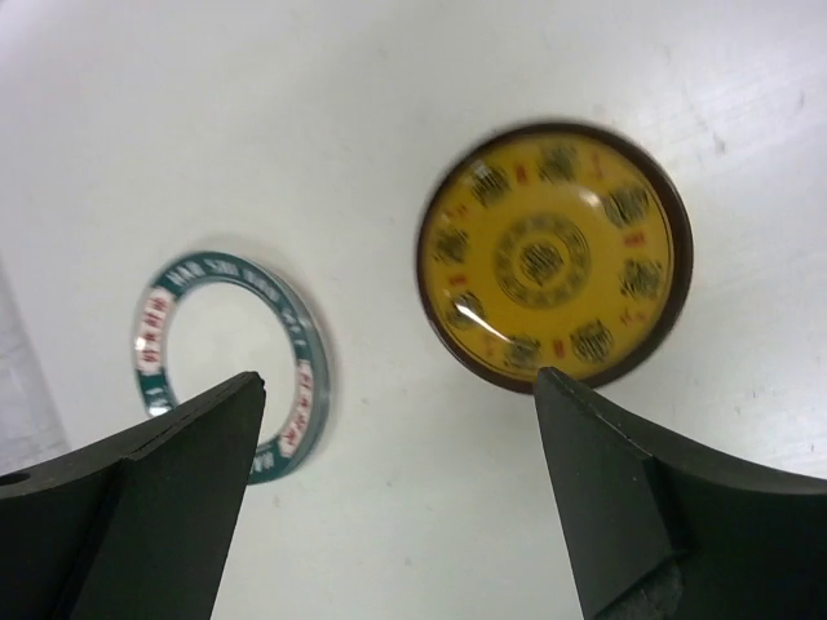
Q: In which direction and by how much should the end effector translate sideways to align with the small yellow plate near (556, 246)?
A: Right: 8.5 cm.
